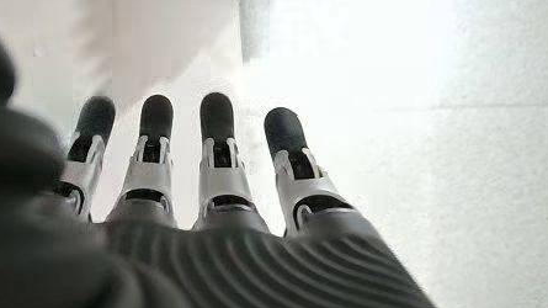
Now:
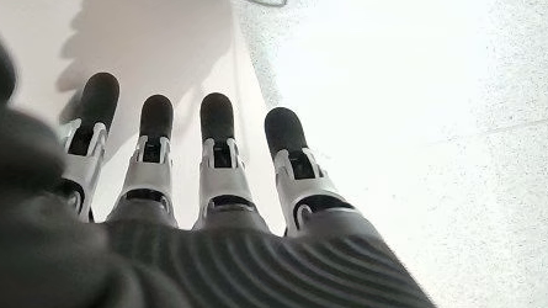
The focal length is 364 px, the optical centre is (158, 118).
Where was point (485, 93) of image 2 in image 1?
[447, 69]
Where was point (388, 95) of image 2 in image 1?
[357, 56]
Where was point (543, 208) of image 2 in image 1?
[471, 189]
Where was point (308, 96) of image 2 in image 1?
[283, 44]
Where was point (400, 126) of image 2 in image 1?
[361, 89]
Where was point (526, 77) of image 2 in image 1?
[488, 60]
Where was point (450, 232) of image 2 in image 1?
[381, 197]
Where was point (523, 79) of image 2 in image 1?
[485, 62]
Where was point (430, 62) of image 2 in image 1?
[404, 30]
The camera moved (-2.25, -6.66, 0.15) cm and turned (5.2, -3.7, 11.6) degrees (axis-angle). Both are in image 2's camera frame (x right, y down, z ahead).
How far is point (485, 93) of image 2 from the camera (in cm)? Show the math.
Match in image 1: (447, 69)
Lens distortion: small
Without the rotation = (447, 69) rotated by (-5.2, 3.7, -11.6) degrees = (469, 39)
Disparity in y = 39 - 93 = -54 px
Pixels from centre = 39 - 118 = -79 px
Depth = (focal length * move down - pixels from centre * move ahead) / disparity = (364 * (-6.66) - (-79) * 0.15) / (-54) = (-2424.24 - (-11.85)) / (-54) = -2412.39 / (-54) = 44.7 cm
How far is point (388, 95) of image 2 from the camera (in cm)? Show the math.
Match in image 1: (357, 56)
Lens distortion: small
Without the rotation = (357, 56) rotated by (-5.2, 3.7, -11.6) degrees = (371, 46)
Disparity in y = 46 - 95 = -49 px
Pixels from centre = 46 - 118 = -72 px
Depth = (focal length * move down - pixels from centre * move ahead) / disparity = (364 * (-6.66) - (-72) * 0.15) / (-49) = (-2424.24 - (-10.8)) / (-49) = -2413.44 / (-49) = 49.3 cm
